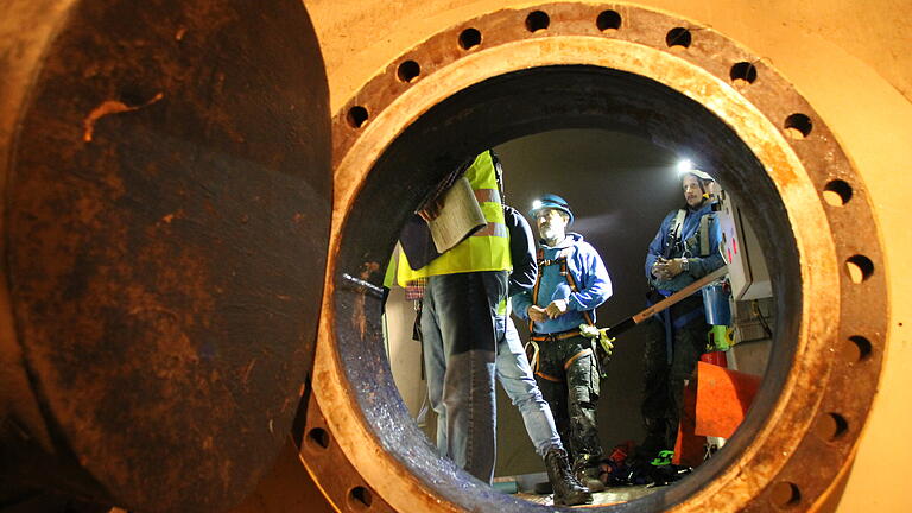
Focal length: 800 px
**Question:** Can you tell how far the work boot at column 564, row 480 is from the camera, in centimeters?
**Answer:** 386.1

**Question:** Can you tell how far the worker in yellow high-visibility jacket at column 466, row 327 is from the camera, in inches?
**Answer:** 130.9

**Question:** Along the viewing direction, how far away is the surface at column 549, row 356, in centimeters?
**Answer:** 530.1

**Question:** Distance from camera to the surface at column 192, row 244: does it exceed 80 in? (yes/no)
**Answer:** No.

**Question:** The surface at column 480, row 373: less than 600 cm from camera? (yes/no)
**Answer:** Yes.

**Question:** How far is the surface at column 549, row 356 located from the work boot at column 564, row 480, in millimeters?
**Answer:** 1502

